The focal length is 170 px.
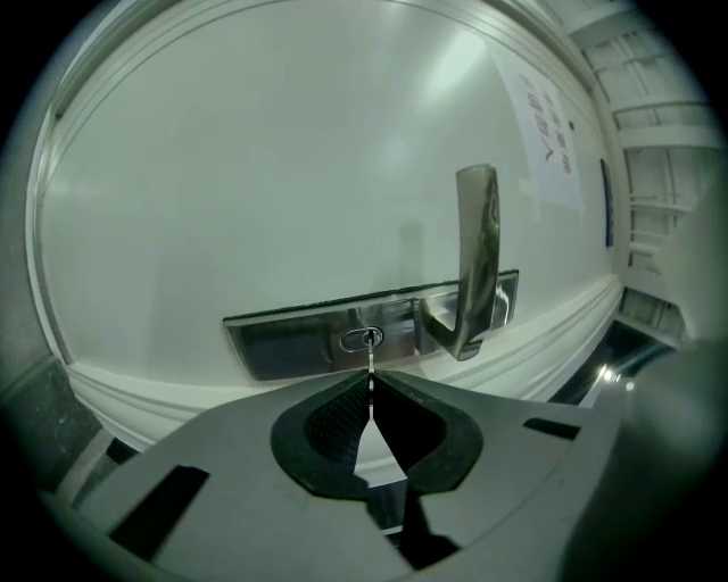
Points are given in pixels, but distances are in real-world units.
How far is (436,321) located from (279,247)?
146 mm

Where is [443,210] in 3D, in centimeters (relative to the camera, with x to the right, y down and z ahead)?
(6.9, -7.2, 13.9)

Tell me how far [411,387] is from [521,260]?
8.40 inches

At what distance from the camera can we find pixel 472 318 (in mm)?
104

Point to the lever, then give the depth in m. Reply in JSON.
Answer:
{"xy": [478, 256], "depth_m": 0.092}

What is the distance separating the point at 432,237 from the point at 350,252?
7.4 centimetres

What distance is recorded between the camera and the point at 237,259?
4.72 inches

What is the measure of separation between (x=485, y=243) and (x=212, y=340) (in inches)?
9.40

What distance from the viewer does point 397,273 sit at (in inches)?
5.78

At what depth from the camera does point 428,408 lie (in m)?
0.06

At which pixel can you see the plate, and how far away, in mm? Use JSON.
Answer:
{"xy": [286, 340], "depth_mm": 136}

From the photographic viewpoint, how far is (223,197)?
0.10 meters

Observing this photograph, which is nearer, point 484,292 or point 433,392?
point 433,392

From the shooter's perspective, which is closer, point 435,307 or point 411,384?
point 411,384

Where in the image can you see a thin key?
(371,363)

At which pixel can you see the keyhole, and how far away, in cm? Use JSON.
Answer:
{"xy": [367, 339], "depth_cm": 14.7}

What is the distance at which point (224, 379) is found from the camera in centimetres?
14.5

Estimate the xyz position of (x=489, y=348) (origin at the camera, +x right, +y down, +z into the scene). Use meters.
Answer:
(0.147, 0.069, 0.173)

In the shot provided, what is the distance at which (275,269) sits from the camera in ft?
0.42

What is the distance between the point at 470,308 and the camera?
0.341 ft
